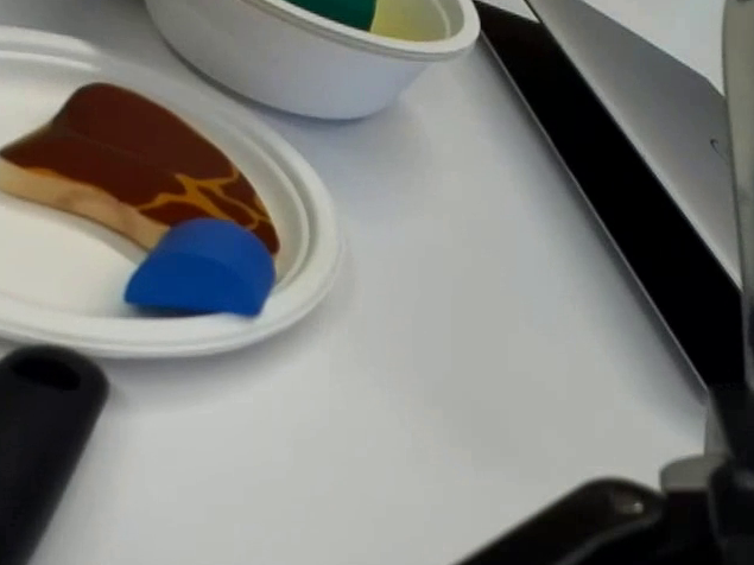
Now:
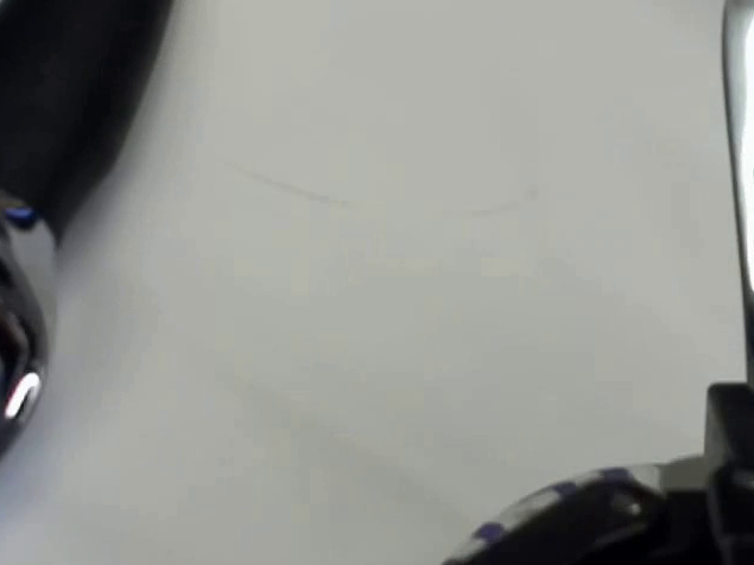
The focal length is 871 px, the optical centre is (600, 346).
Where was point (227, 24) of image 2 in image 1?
[133, 494]
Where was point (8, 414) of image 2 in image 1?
out of view
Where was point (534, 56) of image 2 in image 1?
[478, 516]
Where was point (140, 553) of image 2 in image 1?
out of view
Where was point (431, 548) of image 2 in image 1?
out of view
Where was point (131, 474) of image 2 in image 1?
out of view
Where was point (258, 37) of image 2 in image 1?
[168, 509]
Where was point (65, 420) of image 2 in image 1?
out of view
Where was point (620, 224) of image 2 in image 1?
out of view
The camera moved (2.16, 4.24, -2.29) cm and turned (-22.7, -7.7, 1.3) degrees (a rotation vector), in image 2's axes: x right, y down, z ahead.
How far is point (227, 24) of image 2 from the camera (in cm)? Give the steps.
In image 1: (133, 494)
Lens distortion: small
Without the rotation = (133, 494) rotated by (22.7, 7.7, -1.3) degrees = (271, 154)
Parallax in y = 154 - 24 = 130 px
Pixels from centre = 154 - 346 = -192 px
Depth = (focal length × move down - pixels from centre × move ahead) / parallax = (871 × 4.24 - (-192) × (-2.29)) / 130 = (3693.04 - 439.68) / 130 = 3253.36 / 130 = 25.0 cm
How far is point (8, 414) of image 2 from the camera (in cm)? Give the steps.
In image 1: out of view, so can't triangulate
Depth ≈ 16.4 cm
